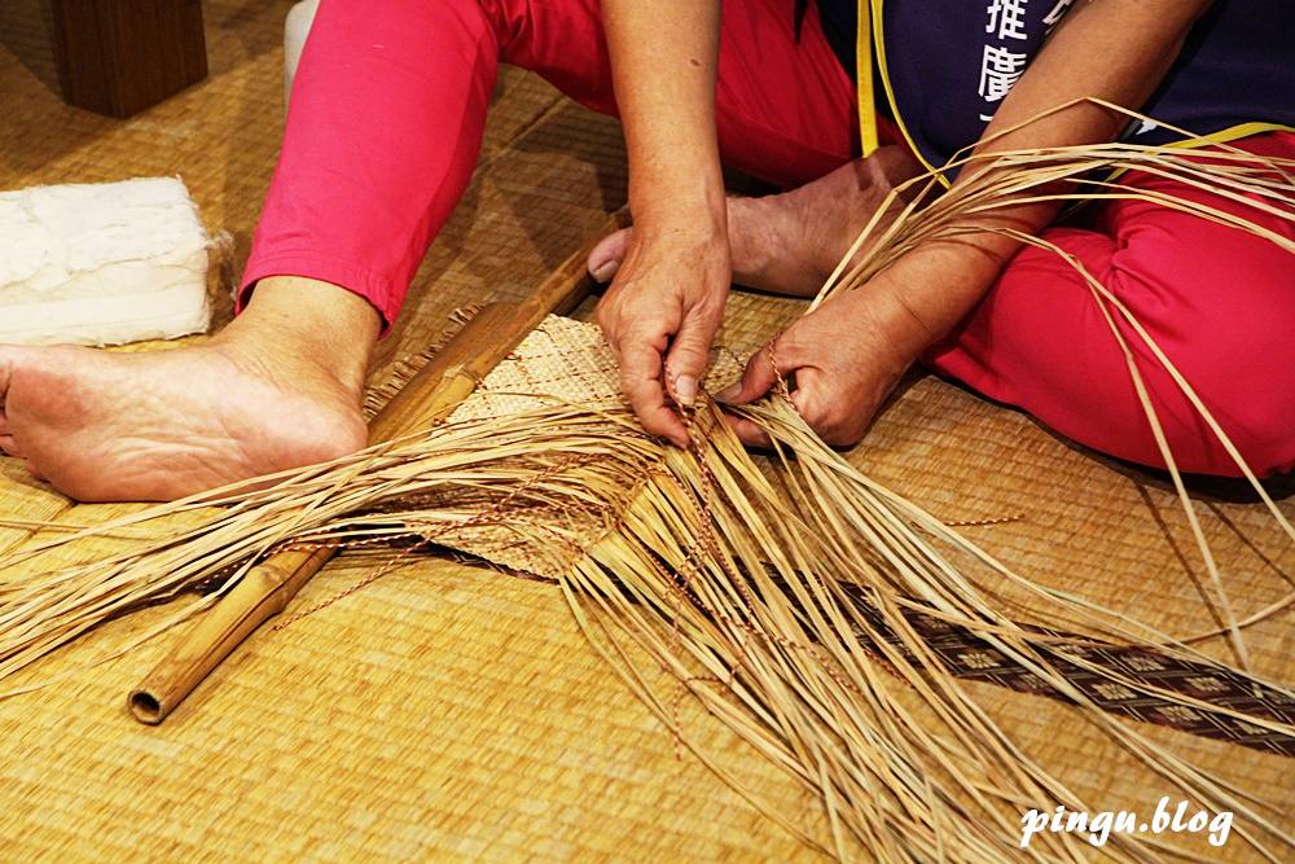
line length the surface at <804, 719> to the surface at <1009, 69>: 48 centimetres.
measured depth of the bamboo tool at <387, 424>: 151 centimetres.
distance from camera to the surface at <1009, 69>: 152 centimetres.
